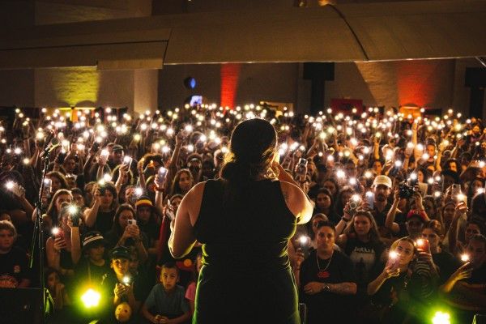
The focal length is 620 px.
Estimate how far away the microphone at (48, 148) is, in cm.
403.1
